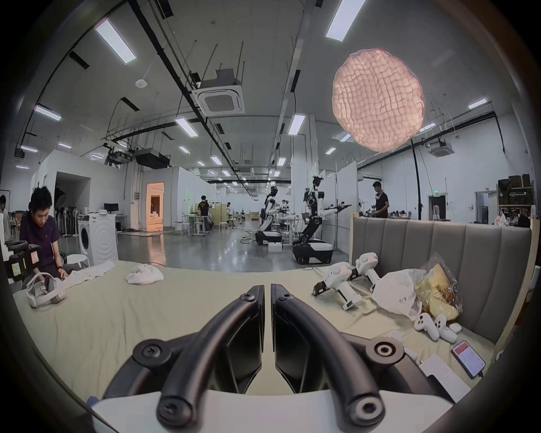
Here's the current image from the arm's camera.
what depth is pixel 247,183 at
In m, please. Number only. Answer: 7.45
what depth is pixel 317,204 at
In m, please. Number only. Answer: 2.58
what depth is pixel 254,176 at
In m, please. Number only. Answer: 7.76
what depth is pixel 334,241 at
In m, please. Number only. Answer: 3.51
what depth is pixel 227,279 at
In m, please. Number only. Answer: 0.89
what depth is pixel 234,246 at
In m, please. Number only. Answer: 4.02
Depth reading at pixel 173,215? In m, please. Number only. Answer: 6.19
